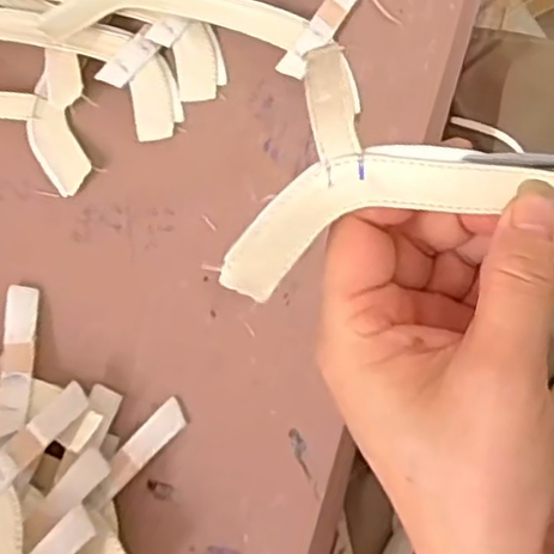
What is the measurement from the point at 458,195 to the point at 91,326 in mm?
225

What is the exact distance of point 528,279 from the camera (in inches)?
8.23

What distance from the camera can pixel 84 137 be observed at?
39.0cm

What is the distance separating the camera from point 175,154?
0.39 m

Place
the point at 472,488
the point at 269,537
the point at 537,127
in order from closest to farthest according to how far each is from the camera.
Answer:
the point at 472,488
the point at 269,537
the point at 537,127

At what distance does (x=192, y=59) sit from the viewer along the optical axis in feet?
1.26

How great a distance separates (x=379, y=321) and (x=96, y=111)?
228 mm

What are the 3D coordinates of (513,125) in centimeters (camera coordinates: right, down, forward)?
(14.1, -9.0, 42.6)

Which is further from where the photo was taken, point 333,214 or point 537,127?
point 537,127

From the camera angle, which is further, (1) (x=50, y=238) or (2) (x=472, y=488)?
(1) (x=50, y=238)

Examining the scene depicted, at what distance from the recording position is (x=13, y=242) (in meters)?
0.40

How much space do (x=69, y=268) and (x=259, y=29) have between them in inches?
5.94

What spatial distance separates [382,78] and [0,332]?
0.22 meters

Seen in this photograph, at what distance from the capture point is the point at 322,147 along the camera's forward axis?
233 millimetres

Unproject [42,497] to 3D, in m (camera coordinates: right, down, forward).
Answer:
(-0.097, 0.090, 0.357)

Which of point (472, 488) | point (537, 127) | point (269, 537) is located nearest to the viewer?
point (472, 488)

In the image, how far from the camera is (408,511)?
223 millimetres

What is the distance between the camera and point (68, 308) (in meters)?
0.39

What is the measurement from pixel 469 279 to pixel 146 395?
0.19 m

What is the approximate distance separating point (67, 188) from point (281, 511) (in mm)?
187

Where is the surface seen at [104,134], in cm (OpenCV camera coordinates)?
(-8.5, -7.3, 38.9)

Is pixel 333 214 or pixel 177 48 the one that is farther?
pixel 177 48

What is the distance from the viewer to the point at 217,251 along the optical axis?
0.38 meters
